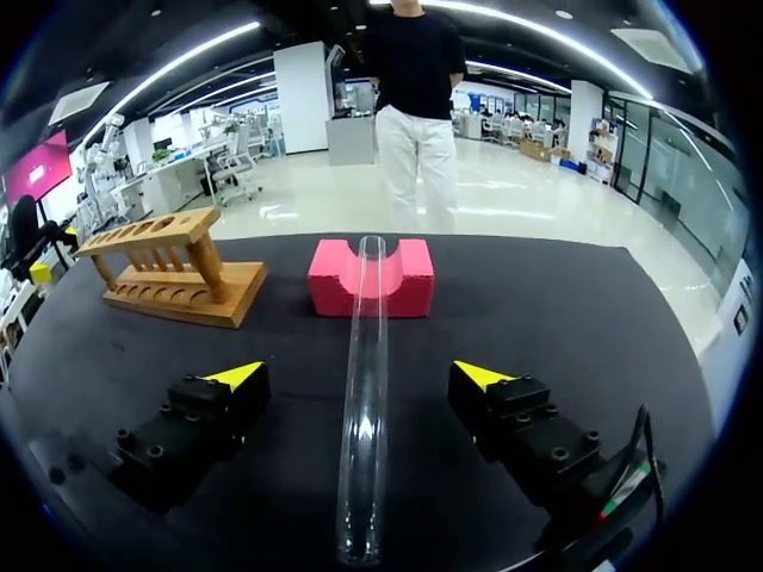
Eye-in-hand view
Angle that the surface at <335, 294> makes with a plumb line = 1 deg
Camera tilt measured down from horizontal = 41 deg
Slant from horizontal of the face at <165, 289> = 5 deg
